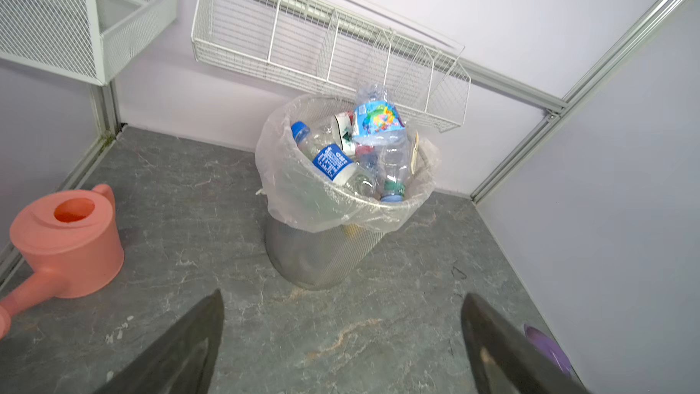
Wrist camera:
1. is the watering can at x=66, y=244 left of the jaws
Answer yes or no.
Yes.
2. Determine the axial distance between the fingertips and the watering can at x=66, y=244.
That'd be 182mm.
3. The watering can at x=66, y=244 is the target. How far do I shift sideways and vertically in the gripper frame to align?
It's 332mm left and 139mm down.
